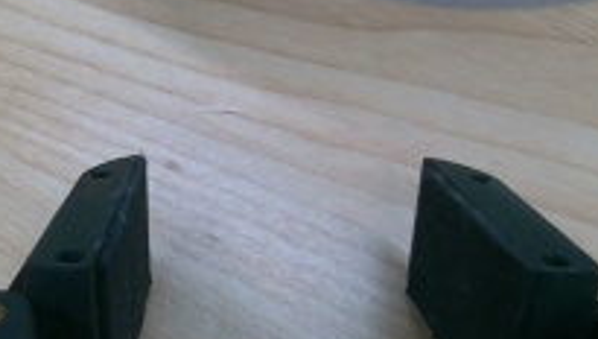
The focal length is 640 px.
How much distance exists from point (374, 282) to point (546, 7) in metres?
0.079

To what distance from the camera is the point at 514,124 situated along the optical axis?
0.131 meters

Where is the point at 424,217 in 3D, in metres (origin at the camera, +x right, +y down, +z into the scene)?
(0.018, 0.007, 0.093)

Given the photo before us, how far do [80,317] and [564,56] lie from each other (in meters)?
0.117

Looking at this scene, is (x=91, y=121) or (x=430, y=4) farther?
(x=430, y=4)

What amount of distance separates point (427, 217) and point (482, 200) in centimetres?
1.0

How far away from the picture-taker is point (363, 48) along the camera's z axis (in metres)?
0.138

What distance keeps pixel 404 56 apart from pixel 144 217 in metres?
0.072

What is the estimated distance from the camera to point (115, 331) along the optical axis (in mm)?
70

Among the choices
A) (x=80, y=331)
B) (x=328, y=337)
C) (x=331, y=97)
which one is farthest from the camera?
(x=331, y=97)

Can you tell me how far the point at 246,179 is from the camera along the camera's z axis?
0.119 meters

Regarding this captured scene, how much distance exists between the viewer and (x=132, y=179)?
0.086 m

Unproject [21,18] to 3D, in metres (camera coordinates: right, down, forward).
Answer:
(-0.061, -0.033, 0.135)

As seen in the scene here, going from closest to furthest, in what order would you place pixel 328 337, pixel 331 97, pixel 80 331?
pixel 80 331, pixel 328 337, pixel 331 97

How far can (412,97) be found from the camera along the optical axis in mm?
132

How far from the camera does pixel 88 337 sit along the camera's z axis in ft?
0.217

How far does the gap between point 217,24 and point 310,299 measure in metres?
0.065

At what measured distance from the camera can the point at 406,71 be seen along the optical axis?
136 millimetres

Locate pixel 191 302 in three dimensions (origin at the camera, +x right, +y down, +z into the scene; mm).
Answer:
(-18, 22, 105)

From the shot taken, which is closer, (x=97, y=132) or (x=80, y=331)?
(x=80, y=331)

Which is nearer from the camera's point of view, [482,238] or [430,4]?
[482,238]

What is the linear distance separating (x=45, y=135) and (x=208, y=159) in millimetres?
32

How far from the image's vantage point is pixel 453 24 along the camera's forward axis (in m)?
0.144
